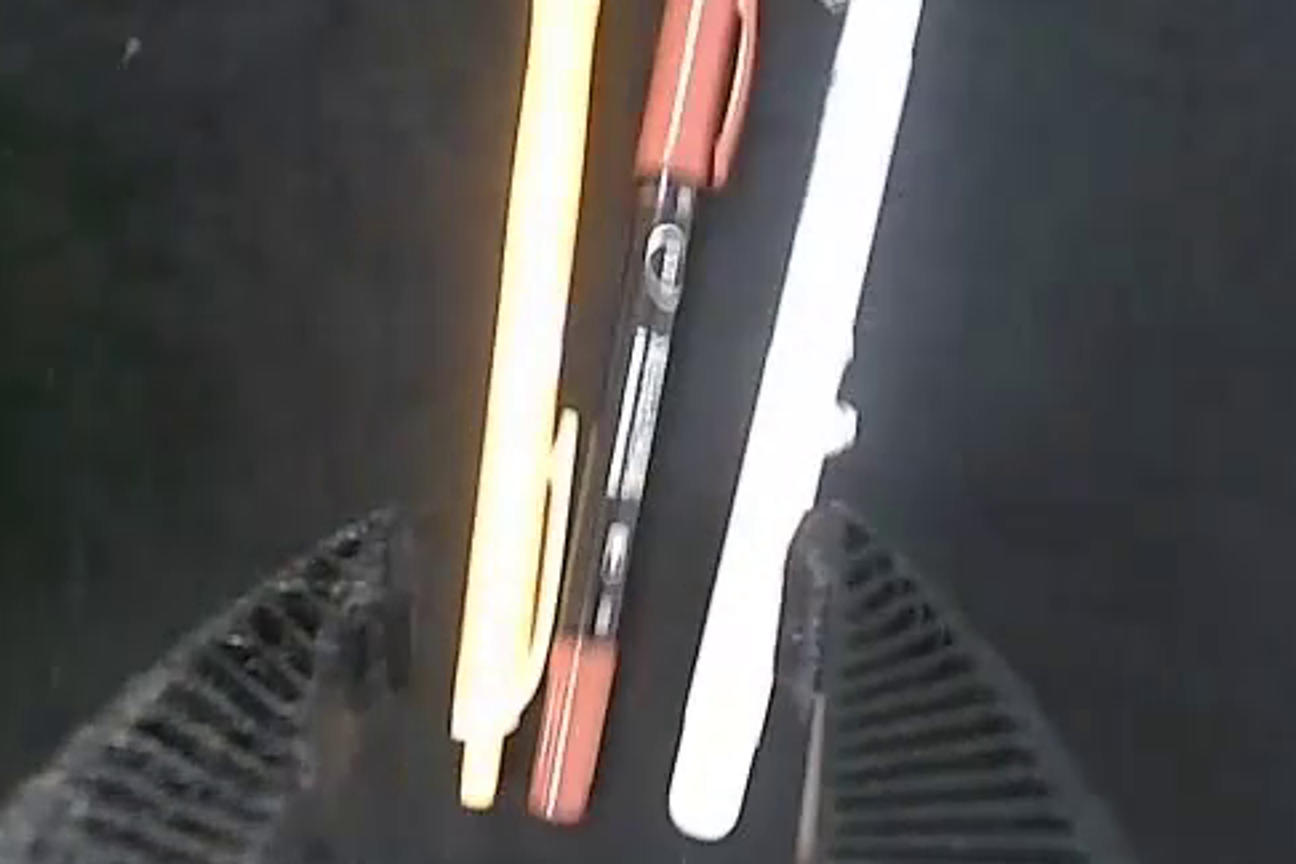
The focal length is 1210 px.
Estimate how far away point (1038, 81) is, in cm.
21.2
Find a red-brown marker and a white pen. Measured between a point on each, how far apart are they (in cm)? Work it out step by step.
Red-brown marker: at (649, 305), depth ≈ 19.8 cm
White pen: at (804, 342), depth ≈ 20.1 cm
Gap in the image plane ≈ 2.7 cm
Depth gap = 20.1 - 19.8 = 0.3 cm
Straight-line distance = sqrt(gap in the image plane^2 + depth gap^2) = sqrt(2.7^2 + 0.3^2) = 2.7 cm
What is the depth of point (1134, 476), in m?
0.209
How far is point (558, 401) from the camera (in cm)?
19.8
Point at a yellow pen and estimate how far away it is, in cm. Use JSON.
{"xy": [532, 342], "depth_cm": 19.1}
